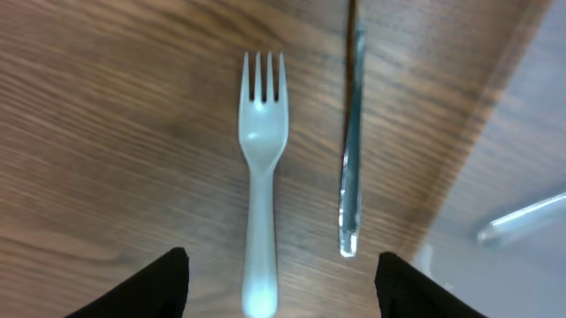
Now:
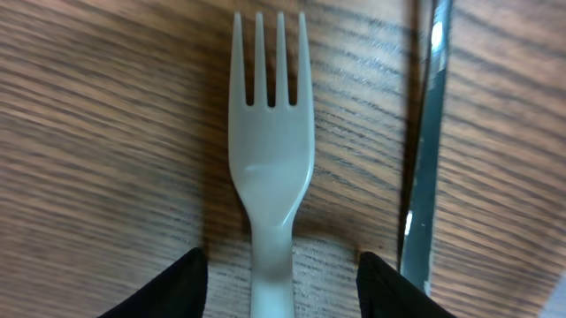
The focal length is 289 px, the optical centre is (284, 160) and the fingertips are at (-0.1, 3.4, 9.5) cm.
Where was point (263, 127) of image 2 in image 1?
[258, 113]
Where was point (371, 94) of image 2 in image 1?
[324, 97]
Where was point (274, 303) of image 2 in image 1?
[262, 218]
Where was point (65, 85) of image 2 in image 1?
[146, 84]
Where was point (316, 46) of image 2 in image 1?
[291, 68]
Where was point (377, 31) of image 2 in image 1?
[327, 61]
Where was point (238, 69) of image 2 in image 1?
[245, 81]
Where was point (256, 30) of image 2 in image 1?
[256, 60]
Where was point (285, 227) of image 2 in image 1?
[269, 173]
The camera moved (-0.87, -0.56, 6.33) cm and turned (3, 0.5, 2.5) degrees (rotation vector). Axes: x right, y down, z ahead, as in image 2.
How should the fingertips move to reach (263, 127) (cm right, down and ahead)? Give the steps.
Match in image 1: (258, 113)
Lens distortion: small
Without the rotation = (258, 113) rotated by (-3, -0.5, -2.5) degrees = (254, 130)
Disparity in x = 254 - 263 = -9 px, too small to triangulate
Depth by eye ≈ 8.7 cm
Right of the camera = (x - centre x) * depth / focal length = (263 - 284) * 8.7 / 289 = -0.6 cm
Down from the camera = (y - centre y) * depth / focal length = (127 - 160) * 8.7 / 289 = -1.0 cm
Offset = (right, down, depth) - fingertips = (-0.6, -1.0, 8.7) - (-0.1, 3.4, 9.5) = (-0.5, -4.4, -0.8) cm
Between the fingers? no
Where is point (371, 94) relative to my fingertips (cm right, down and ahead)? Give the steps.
Match in image 1: (324, 97)
Lens distortion: small
Without the rotation = (324, 97) rotated by (-3, -0.5, -2.5) degrees = (319, 111)
Disparity in x = 319 - 371 = -52 px
Pixels from centre = 319 - 284 = 35 px
Depth = (focal length * move right - pixels from centre * move ahead) / disparity = (289 * (-0.87) - 35 * 6.33) / (-52) = (-251.43 - 221.55) / (-52) = -472.98 / (-52) = 9.1 cm
Right of the camera = (x - centre x) * depth / focal length = (371 - 284) * 9.1 / 289 = 2.7 cm
Down from the camera = (y - centre y) * depth / focal length = (94 - 160) * 9.1 / 289 = -2.1 cm
Offset = (right, down, depth) - fingertips = (2.7, -2.1, 9.1) - (-0.1, 3.4, 9.5) = (2.8, -5.5, -0.4) cm
Between the fingers? no
